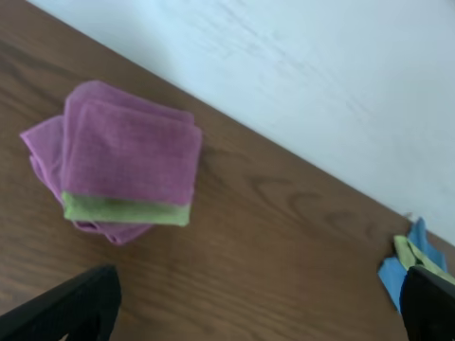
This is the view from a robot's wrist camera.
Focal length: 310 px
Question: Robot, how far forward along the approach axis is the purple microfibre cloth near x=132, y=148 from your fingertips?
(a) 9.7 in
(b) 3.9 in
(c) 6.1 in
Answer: (a)

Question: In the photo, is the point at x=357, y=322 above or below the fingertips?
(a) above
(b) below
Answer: (b)

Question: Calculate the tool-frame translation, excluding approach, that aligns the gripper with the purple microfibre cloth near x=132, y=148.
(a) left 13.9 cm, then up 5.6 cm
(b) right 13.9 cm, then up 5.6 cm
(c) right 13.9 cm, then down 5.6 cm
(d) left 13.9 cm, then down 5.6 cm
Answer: (d)

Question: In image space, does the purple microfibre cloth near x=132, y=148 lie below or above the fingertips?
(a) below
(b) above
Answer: (b)

